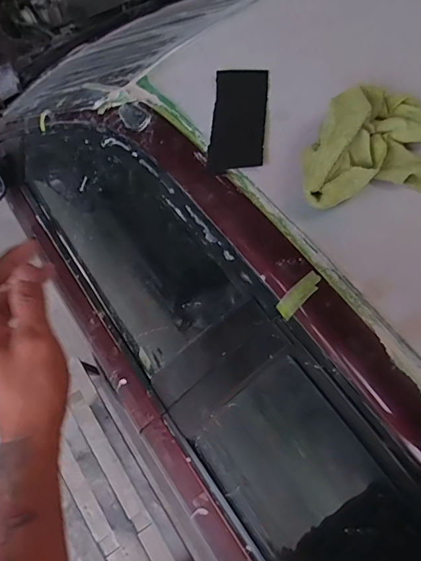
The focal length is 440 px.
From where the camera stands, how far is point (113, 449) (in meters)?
1.278

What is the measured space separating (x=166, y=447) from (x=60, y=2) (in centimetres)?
210.0

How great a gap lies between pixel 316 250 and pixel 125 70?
2.190 feet

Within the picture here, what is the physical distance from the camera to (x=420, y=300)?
1.810ft

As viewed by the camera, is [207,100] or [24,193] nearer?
[207,100]

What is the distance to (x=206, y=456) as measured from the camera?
910 mm

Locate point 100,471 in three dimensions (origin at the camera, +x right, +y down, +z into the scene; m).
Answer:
(-0.310, 0.543, 1.259)

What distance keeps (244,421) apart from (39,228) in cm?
81.7

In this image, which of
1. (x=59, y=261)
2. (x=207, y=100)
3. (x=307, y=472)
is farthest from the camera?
(x=59, y=261)

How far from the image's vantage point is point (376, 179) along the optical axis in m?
0.636

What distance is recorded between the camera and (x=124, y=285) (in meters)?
1.182

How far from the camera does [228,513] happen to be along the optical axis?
876mm

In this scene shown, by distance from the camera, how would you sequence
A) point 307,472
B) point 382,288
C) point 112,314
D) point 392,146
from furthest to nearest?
point 112,314 > point 307,472 > point 392,146 > point 382,288

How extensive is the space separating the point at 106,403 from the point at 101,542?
38.6cm

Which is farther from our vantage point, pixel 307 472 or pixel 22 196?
pixel 22 196

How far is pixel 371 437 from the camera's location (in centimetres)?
54.4

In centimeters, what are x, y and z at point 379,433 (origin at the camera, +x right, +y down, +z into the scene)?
(21.1, 19.0, 53.3)

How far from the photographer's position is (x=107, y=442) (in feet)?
4.223

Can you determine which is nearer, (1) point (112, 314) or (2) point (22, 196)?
(1) point (112, 314)

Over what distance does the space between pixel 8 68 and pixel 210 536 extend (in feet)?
5.362

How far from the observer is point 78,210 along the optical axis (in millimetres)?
1202

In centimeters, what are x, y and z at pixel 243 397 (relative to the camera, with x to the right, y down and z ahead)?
(7.5, 26.4, 98.7)

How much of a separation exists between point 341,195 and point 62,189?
33.60 inches
